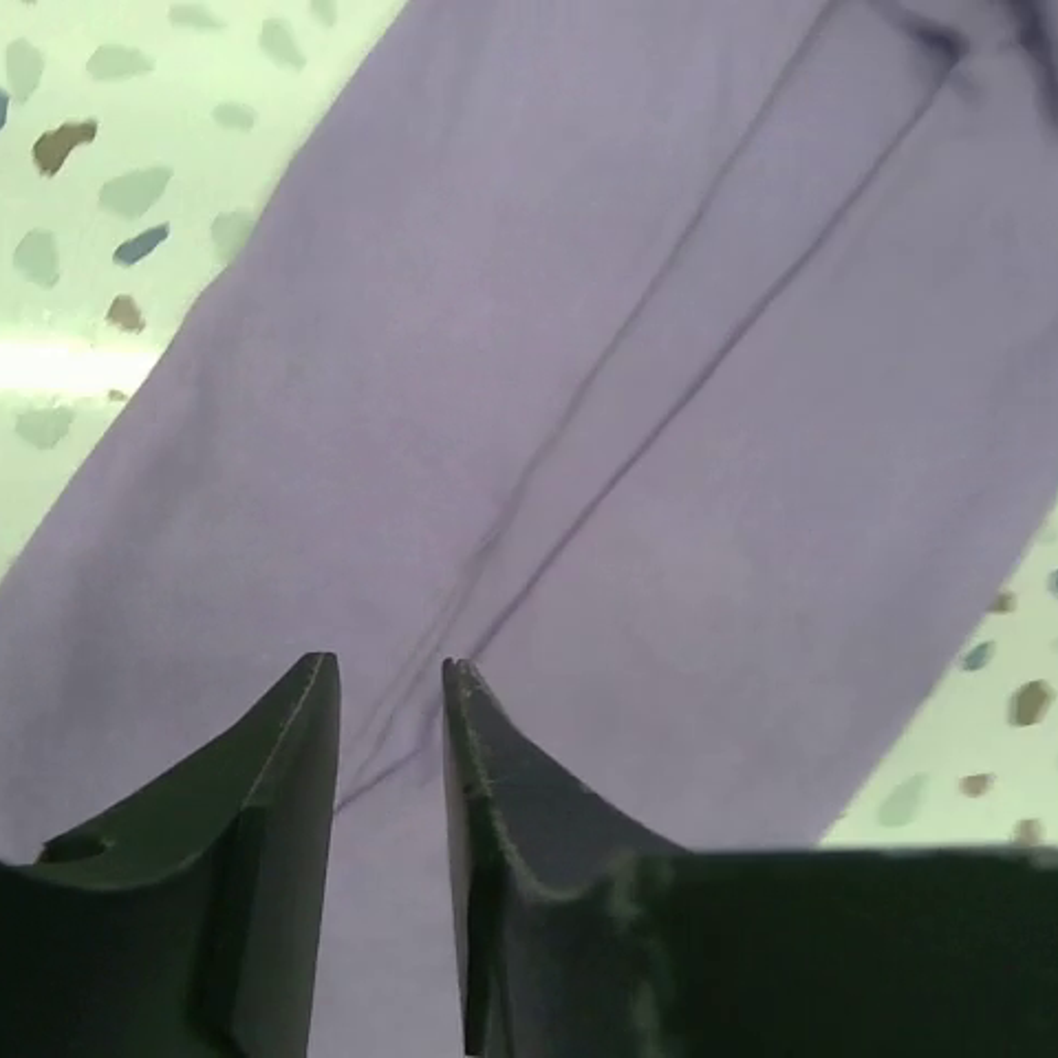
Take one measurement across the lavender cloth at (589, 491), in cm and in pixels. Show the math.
Real size ≈ 24.3 cm
Edges: (243, 251), (907, 713)
Size in pixels = sqrt((907 - 243)^2 + (713 - 251)^2) = 809 px
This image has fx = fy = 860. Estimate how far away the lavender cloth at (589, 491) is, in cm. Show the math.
Distance from the camera = focal length * real size / size in pixels = 860 * 24.3 / 809 = 25.8 cm
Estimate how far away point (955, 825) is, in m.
0.268
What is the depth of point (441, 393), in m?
0.247
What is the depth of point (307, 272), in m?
0.242
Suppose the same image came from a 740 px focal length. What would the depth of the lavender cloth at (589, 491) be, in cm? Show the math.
Distance from the camera = focal length * real size / size in pixels = 740 * 24.3 / 809 = 22.2 cm
